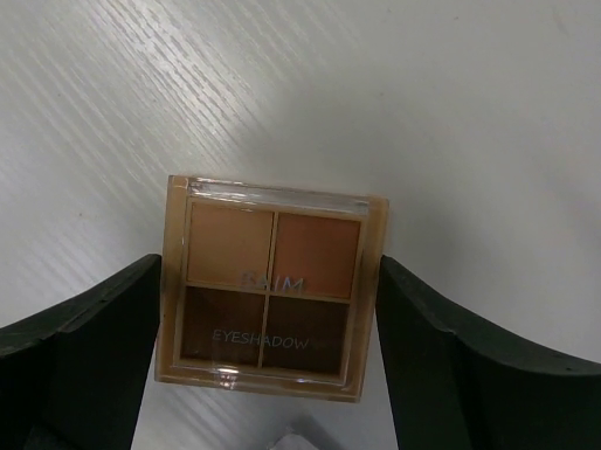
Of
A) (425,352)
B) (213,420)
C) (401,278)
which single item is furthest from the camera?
(213,420)

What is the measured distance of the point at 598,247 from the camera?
0.535 ft

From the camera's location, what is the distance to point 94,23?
140 mm

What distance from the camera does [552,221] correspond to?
16.0 cm

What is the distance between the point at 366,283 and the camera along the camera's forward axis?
118 millimetres

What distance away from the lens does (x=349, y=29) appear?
0.145m

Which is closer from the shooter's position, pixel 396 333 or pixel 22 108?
pixel 396 333

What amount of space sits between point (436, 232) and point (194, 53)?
0.326 ft

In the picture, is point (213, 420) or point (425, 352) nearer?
point (425, 352)

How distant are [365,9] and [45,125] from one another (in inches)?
4.34

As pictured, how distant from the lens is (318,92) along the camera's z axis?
0.148m

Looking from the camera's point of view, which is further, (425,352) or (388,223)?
(388,223)

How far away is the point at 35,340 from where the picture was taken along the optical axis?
0.215 ft

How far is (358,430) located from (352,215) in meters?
0.086

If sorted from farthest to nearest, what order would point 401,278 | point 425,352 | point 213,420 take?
point 213,420, point 401,278, point 425,352

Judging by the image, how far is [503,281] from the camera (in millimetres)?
163

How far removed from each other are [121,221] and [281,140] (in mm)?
60

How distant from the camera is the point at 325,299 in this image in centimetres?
13.6

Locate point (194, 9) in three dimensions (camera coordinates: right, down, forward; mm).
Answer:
(-34, -68, 141)

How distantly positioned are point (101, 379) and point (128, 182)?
8.5cm

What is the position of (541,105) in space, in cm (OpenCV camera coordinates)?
(8.0, -4.0, 15.3)

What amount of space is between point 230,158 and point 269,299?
0.159 ft

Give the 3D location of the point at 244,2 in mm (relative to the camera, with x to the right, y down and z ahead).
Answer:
(-18, -70, 141)
